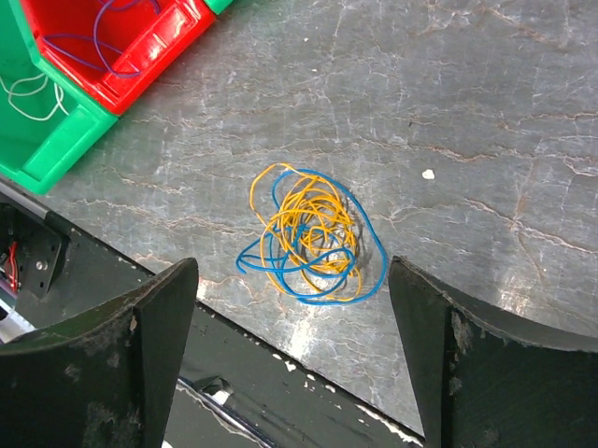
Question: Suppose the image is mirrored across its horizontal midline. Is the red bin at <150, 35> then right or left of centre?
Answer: Left

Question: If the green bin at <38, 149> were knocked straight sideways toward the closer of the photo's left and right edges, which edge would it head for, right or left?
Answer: Left

